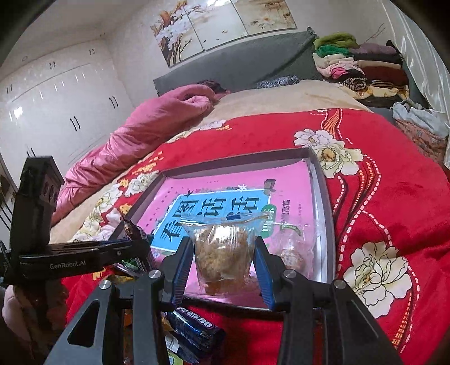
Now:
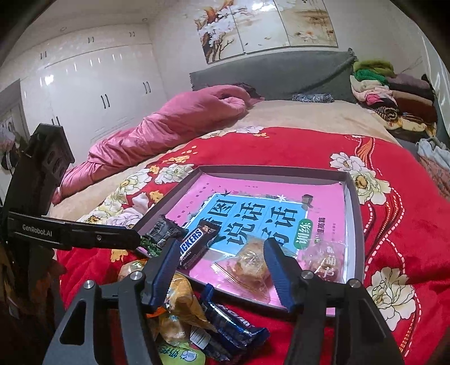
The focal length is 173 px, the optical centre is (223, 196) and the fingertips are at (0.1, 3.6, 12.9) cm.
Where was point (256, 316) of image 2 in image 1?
[221, 316]
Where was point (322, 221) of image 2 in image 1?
[287, 204]
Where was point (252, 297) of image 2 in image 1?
[223, 298]
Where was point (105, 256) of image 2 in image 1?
[89, 276]
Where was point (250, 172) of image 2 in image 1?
[211, 167]
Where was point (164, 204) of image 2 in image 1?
[132, 215]
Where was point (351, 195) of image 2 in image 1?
[316, 170]
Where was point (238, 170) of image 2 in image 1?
[199, 167]
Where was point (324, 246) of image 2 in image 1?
[290, 230]
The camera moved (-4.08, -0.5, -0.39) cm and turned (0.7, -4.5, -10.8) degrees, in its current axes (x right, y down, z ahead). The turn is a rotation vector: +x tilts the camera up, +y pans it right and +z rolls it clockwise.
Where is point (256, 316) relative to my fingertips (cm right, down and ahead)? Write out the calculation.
Same point in image 1: (221, 316)
Lens distortion: too large to triangulate
Depth by eye ≈ 12.4 cm
Right of the camera ≈ 2.9 cm
Down from the camera ≈ 10.6 cm
From the fingertips = (right, down, depth) - fingertips = (2.9, 10.6, 12.4) - (0.1, 3.6, 12.9) = (2.8, 7.0, -0.5) cm
Would closing now pinch that exact spot? no
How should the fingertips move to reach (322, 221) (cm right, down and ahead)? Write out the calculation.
Same point in image 1: (287, 204)
Lens distortion: too large to triangulate
Depth by eye ≈ 20.1 cm
Right of the camera ≈ 13.3 cm
Down from the camera ≈ 3.3 cm
From the fingertips = (right, down, depth) - fingertips = (13.3, 3.3, 20.1) - (0.1, 3.6, 12.9) = (13.2, -0.3, 7.2) cm
Would closing now pinch that exact spot? no
